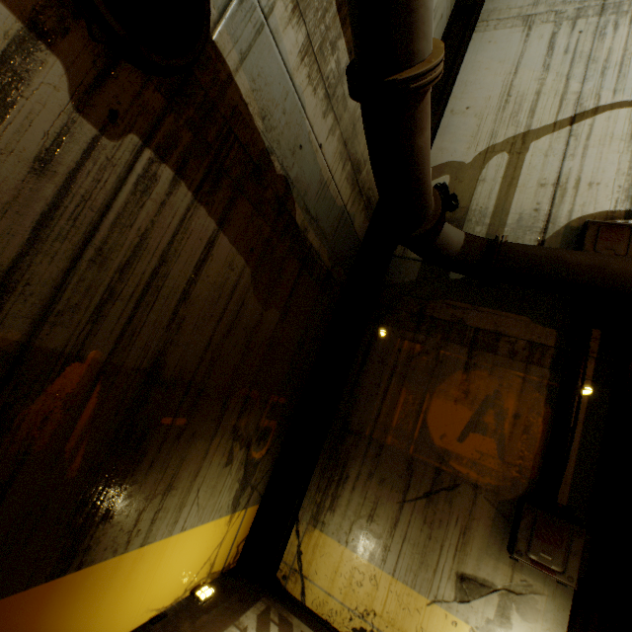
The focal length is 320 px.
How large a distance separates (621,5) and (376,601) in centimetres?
946

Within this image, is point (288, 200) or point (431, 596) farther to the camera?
point (431, 596)

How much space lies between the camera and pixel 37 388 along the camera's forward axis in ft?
5.45

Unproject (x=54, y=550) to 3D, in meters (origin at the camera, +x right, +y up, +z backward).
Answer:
(-1.62, -1.46, -1.96)

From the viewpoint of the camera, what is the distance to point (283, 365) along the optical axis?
3893 mm

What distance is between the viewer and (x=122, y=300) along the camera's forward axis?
1941 millimetres

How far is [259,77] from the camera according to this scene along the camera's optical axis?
2.43 metres

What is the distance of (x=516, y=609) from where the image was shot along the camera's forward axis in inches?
127

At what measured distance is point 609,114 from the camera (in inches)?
181

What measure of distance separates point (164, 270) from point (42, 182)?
0.77 meters

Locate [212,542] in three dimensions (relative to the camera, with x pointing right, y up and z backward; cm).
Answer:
(-114, -251, -350)

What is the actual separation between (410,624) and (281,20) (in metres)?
5.94

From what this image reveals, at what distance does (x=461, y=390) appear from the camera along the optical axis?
4062 millimetres

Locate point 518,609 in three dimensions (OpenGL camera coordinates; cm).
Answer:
(207, -299, -322)

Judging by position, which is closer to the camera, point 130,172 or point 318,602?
point 130,172

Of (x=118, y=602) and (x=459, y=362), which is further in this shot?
(x=459, y=362)

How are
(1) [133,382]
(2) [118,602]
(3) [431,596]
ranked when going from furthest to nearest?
(3) [431,596]
(2) [118,602]
(1) [133,382]

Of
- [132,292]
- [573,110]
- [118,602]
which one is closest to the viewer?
[132,292]

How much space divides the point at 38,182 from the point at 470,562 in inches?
193

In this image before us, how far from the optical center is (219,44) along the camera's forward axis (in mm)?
2072

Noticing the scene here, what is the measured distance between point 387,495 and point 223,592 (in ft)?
7.07

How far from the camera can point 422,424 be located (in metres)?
4.09

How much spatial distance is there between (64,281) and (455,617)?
472 cm
